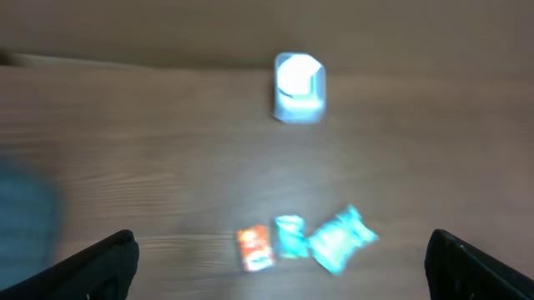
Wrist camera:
Q: Tell me if the orange packet is wider than 2 cm.
Options: No | Yes
A: Yes
Q: Report the longest visible dimension of the orange packet.
Options: 41 cm | 8 cm | 23 cm | 13 cm
A: 8 cm
